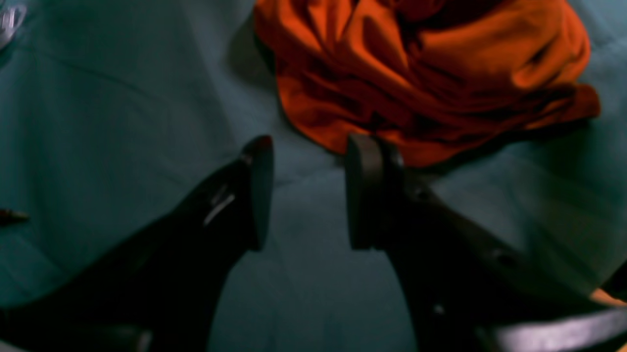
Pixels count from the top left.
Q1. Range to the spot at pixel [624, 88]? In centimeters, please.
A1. 22.8 cm

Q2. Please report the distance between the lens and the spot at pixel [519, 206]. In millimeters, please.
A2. 201 mm

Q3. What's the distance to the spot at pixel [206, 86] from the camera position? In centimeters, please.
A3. 22.4 cm

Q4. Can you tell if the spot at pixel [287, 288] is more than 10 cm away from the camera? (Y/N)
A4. Y

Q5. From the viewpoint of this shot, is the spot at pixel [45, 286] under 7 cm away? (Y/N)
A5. N

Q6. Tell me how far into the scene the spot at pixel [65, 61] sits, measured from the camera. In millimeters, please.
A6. 228 mm

